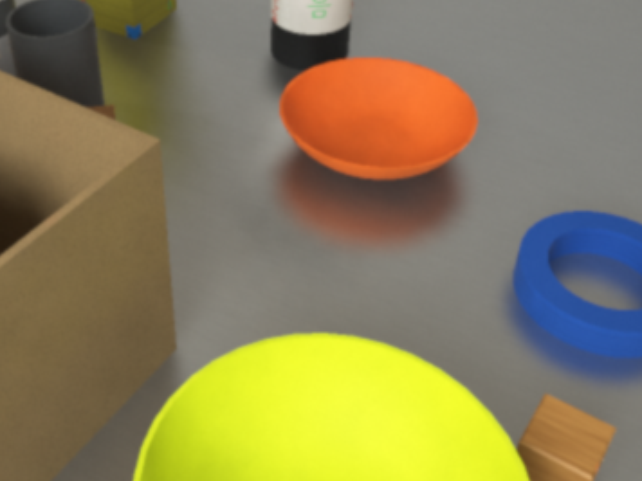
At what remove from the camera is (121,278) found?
474 millimetres

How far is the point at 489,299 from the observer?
24.36 inches

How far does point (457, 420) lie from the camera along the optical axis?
48.9cm

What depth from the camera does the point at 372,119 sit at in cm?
75.9

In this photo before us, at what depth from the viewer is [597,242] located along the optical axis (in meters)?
0.65

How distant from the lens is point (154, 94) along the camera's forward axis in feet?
2.56
